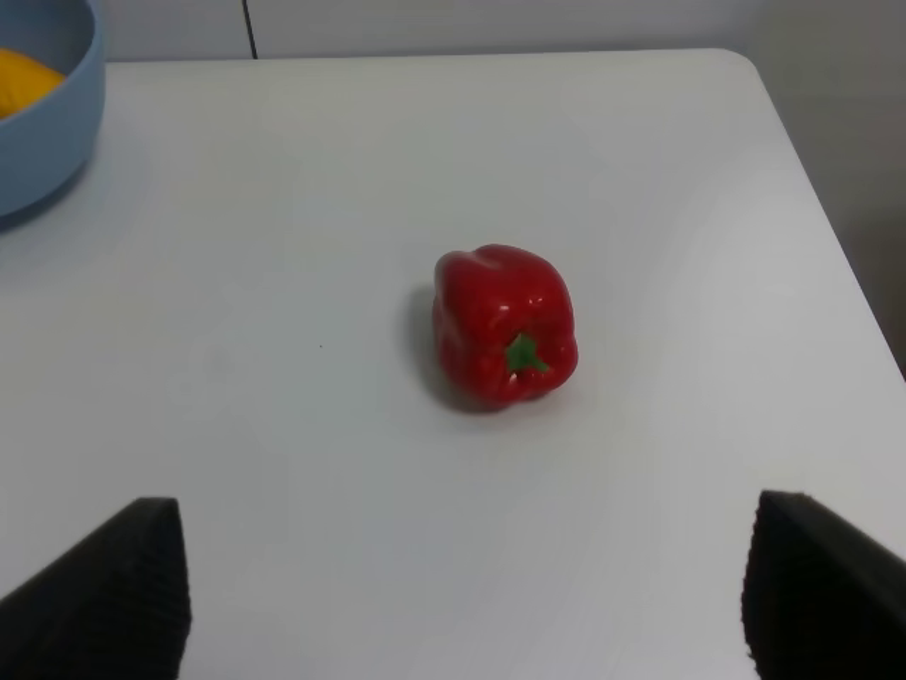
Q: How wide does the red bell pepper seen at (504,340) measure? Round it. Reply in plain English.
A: Looks like 7 cm.
